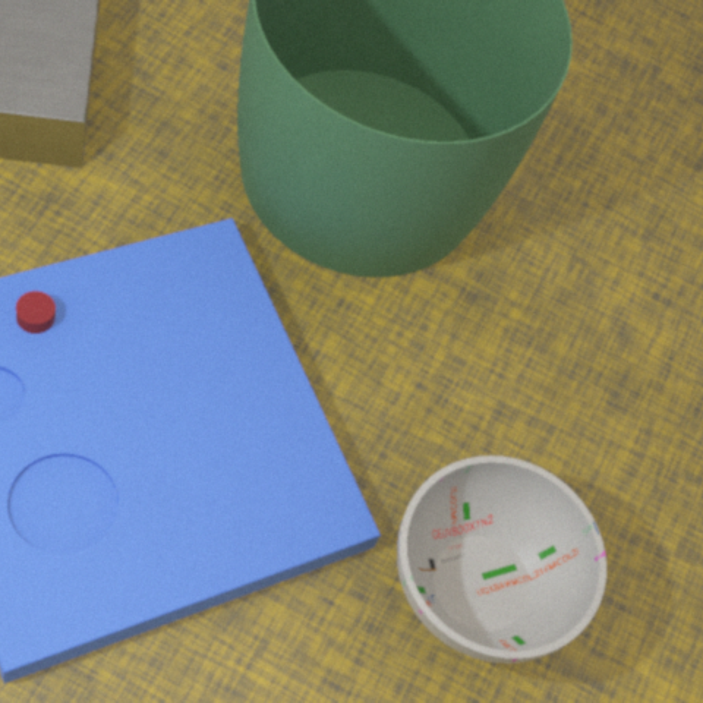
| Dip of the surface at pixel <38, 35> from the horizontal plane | 0 deg |
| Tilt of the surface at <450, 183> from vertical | 1 deg |
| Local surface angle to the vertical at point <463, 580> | 90 deg |
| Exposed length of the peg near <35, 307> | 10 mm |
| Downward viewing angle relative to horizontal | 59 deg |
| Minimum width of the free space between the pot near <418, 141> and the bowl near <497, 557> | 127 mm |
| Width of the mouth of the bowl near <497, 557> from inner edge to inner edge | 96 mm |
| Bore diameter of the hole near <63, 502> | 52 mm |
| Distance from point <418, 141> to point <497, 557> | 215 mm |
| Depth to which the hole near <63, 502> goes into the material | 3 mm |
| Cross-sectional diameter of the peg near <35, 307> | 19 mm |
